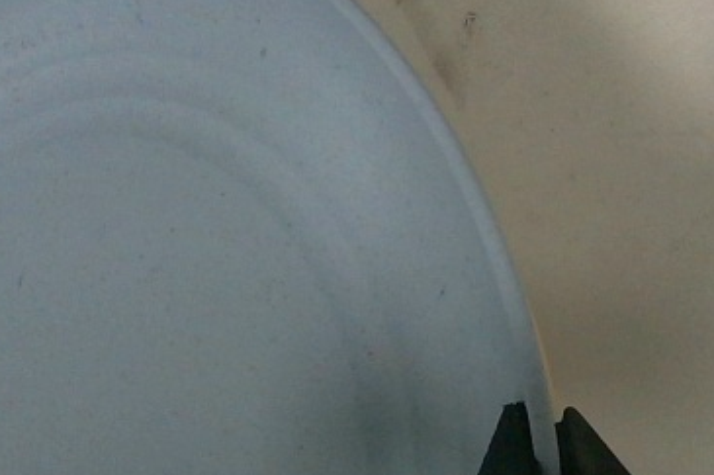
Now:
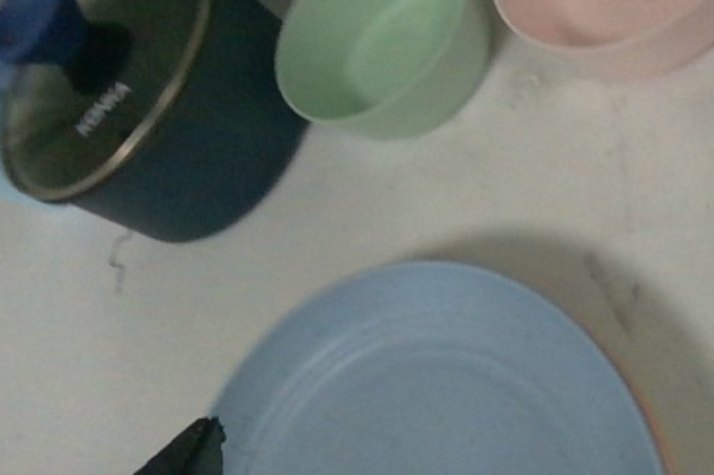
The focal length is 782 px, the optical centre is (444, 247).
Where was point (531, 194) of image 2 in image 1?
out of view
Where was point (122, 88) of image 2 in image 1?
out of view
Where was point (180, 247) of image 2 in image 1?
out of view
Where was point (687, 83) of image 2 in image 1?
out of view
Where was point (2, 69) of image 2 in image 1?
out of view
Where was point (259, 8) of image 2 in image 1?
out of view
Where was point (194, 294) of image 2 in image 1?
out of view
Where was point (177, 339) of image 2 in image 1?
out of view
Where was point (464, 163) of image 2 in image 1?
out of view
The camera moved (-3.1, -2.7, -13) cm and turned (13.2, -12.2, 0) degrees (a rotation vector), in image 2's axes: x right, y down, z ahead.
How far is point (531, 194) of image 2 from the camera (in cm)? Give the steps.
In image 1: out of view, so can't triangulate
Estimated depth ≈ 35.5 cm
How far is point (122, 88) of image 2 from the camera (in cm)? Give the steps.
In image 1: out of view, so can't triangulate
Estimated depth ≈ 39.5 cm
